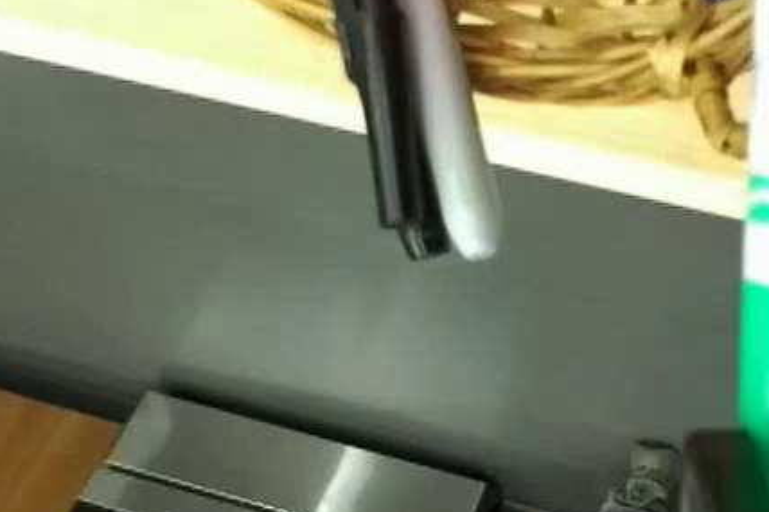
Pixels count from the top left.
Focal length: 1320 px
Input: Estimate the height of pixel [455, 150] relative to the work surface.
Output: 14.4 centimeters.
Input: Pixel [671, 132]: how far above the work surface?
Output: 0.0 centimeters.
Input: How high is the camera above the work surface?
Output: 30.3 centimeters.
